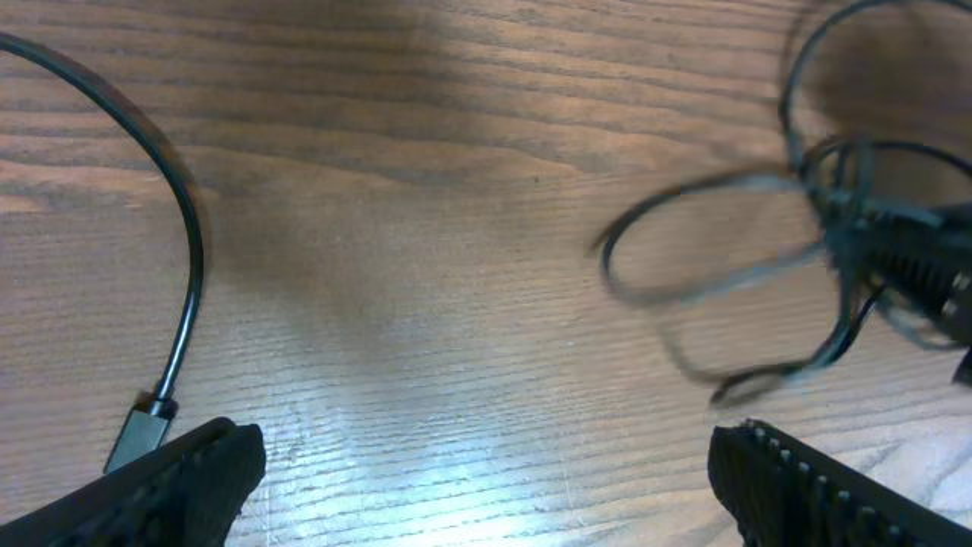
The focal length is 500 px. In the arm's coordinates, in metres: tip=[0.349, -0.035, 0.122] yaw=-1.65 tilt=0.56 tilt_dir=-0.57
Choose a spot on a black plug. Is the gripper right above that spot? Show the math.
Black plug: pixel (149, 418)
Going straight down, the gripper lands at: (403, 357)
Error right in the image ≈ -0.098 m
Error up in the image ≈ -0.021 m
Image right, in the arm's axes = (cos(yaw), sin(yaw)) = (cos(-1.65), sin(-1.65)) = (-0.079, -0.997)
Image up, in the arm's axes = (-sin(yaw), cos(yaw)) = (0.997, -0.079)
Move = error right * image right + error up * image up = -0.098 * (-0.079, -0.997) + (-0.021) * (0.997, -0.079) = (-0.013, 0.099) m
New position = tip + move = (0.349, -0.035) + (-0.013, 0.099) = (0.336, 0.064) m
Distance to move = sqrt((-0.013)^2 + 0.099^2) = 0.100 m
Lined up (within 0.02 m)? 0.100 >= 0.02, so no
